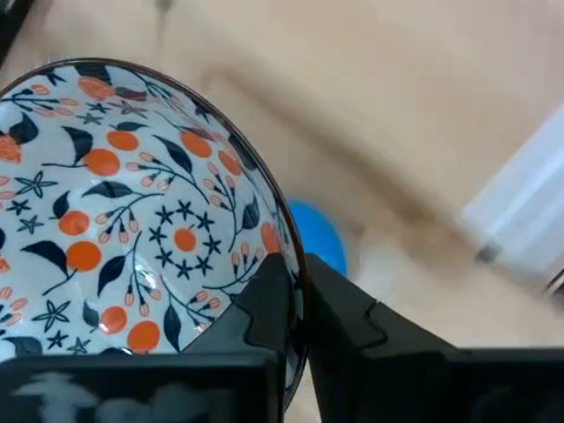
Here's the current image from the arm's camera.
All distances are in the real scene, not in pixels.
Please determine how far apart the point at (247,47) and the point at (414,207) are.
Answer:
Looks like 9.1 inches.
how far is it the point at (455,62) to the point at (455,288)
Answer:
7.6 inches
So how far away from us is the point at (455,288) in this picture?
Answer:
Estimated at 13.0 inches.
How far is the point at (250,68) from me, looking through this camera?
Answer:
I'd estimate 15.4 inches.
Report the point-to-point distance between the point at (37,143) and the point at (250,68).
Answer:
Estimated: 11.4 inches.
